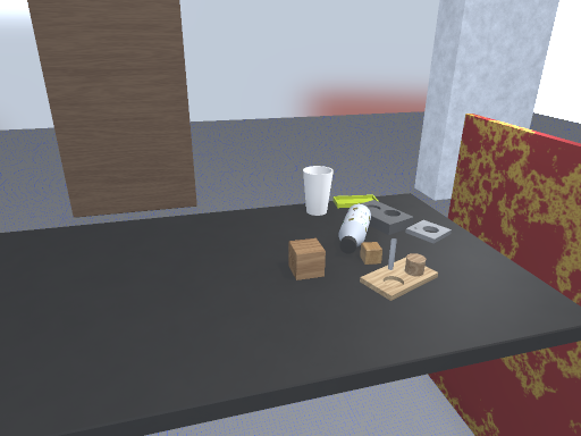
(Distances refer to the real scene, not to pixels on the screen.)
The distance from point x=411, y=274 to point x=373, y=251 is 0.076 metres.
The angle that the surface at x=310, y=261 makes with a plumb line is 0°.
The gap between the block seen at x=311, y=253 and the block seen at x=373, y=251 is 0.083 metres.
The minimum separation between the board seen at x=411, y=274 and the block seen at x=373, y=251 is 0.020 metres.
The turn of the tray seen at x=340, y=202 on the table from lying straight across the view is 8°.
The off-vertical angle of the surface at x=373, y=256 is 2°.
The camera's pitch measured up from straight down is 66°.
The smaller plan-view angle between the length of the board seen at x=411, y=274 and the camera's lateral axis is 37°.
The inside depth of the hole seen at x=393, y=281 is 0.007 metres.
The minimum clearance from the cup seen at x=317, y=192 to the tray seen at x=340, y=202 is 0.030 metres.
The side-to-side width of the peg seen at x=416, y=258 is 0.032 metres.
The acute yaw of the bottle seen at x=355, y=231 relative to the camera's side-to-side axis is 74°.
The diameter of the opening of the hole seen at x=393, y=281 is 0.034 metres.
